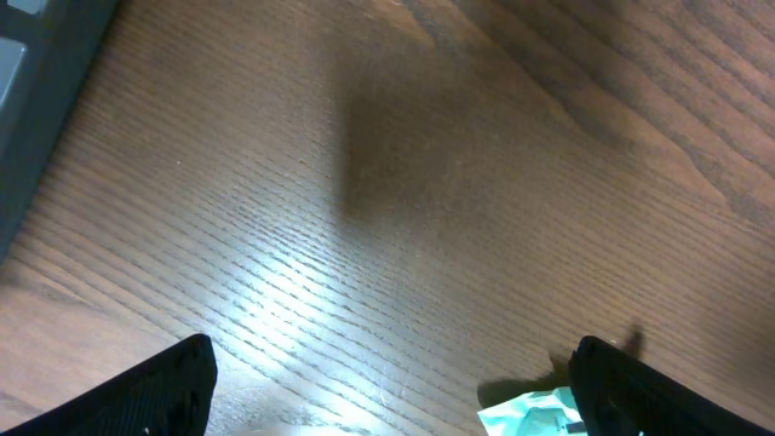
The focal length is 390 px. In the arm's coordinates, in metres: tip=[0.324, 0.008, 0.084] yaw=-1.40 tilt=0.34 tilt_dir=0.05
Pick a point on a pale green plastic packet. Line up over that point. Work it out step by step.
Pale green plastic packet: pixel (539, 413)
Where the gripper would land: (380, 265)
Error right in the image ≈ 0.080 m
Error up in the image ≈ -0.074 m
Image right, in the arm's axes = (cos(yaw), sin(yaw)) = (cos(-1.40), sin(-1.40)) = (0.170, -0.985)
Image up, in the arm's axes = (-sin(yaw), cos(yaw)) = (0.985, 0.170)
Move = error right × image right + error up × image up = 0.080 × (0.170, -0.985) + (-0.074) × (0.985, 0.170) = (-0.059, -0.091) m
New position = tip + move = (0.324, 0.008) + (-0.059, -0.091) = (0.265, -0.083) m
Distance to move = √((-0.059)² + (-0.091)²) = 0.108 m
Lined up to begin with (within 0.02 m)? 0.108 ≥ 0.02, so no
